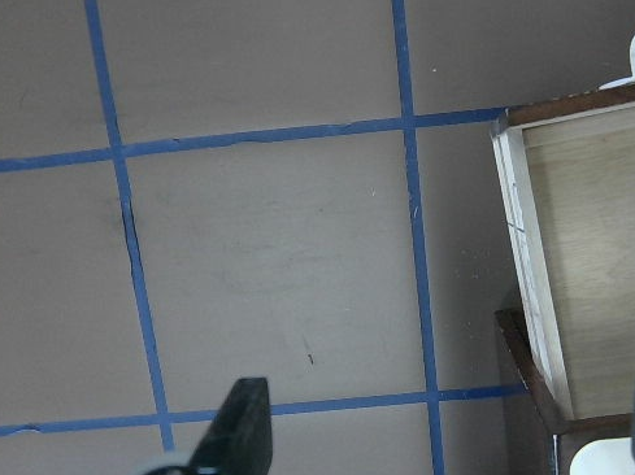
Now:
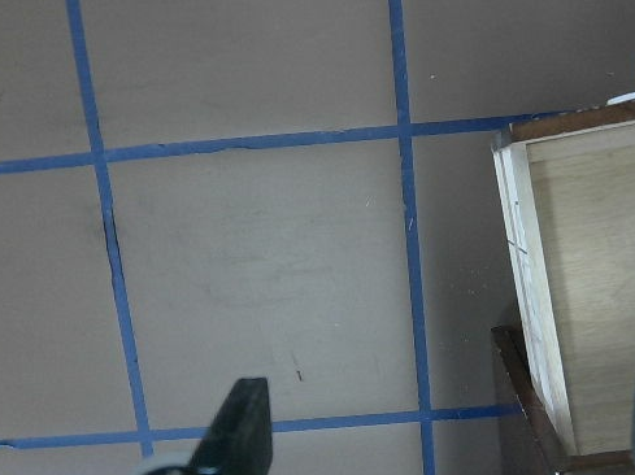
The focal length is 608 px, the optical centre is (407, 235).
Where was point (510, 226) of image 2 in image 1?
[509, 208]
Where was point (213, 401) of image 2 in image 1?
[229, 385]
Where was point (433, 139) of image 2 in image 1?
[435, 130]
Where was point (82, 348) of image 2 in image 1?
[103, 335]
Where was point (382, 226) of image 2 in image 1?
[388, 214]
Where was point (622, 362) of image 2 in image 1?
[618, 337]
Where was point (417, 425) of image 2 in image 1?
[424, 405]
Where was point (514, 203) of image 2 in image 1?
[512, 185]
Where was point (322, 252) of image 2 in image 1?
[331, 240]
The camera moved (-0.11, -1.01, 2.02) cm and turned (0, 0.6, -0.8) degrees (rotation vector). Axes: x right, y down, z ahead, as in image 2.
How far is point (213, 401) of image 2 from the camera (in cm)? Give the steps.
Match in image 1: (229, 385)
Lens distortion: small
With the camera's turn undone = (229, 385) rotated by (0, -0.6, 0.8) degrees = (220, 383)
Disparity in y = 383 - 401 = -18 px
Pixels from centre = 383 - 235 = 148 px
Depth = (focal length * move down - pixels from centre * move ahead) / disparity = (608 * (-1.01) - 148 * 2.02) / (-18) = (-614.08 - 298.96) / (-18) = -913.04 / (-18) = 50.7 cm
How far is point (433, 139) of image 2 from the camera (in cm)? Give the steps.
Match in image 1: (435, 130)
Lens distortion: small
With the camera's turn undone = (435, 130) rotated by (0, -0.6, 0.8) degrees = (430, 130)
Disparity in y = 130 - 139 = -9 px, too small to triangulate
Depth by eye ≈ 47.1 cm
